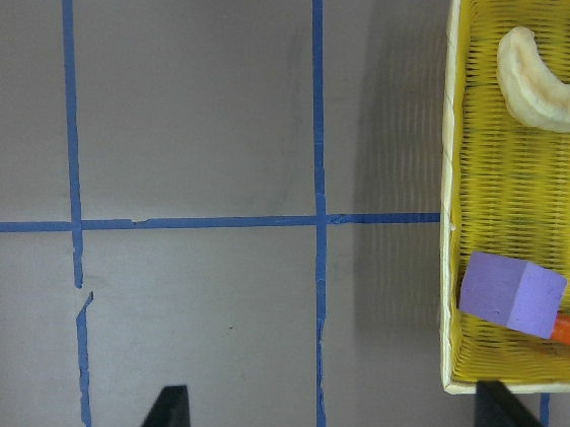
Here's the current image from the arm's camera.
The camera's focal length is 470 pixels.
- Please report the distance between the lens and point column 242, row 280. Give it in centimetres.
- Around 47.8cm.
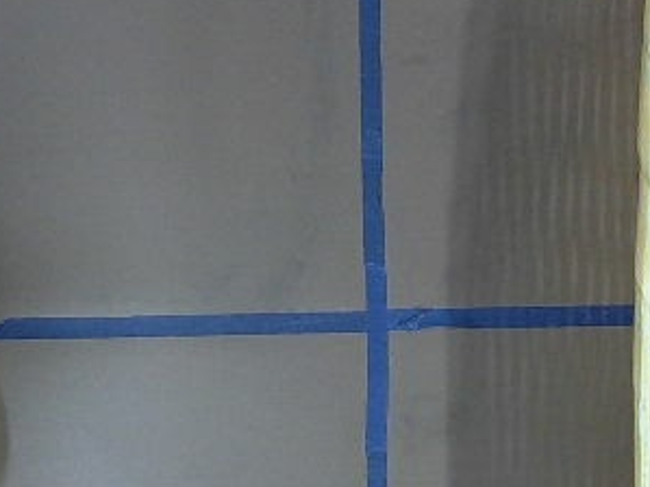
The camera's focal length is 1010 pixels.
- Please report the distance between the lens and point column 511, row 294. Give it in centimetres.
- Around 47.3cm.
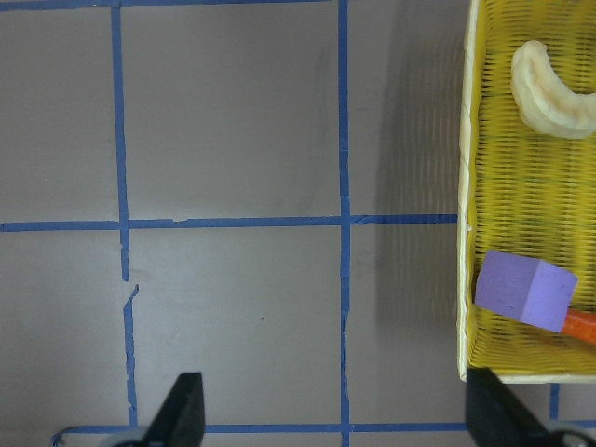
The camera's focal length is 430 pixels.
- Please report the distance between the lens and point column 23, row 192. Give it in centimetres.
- Around 47.8cm.
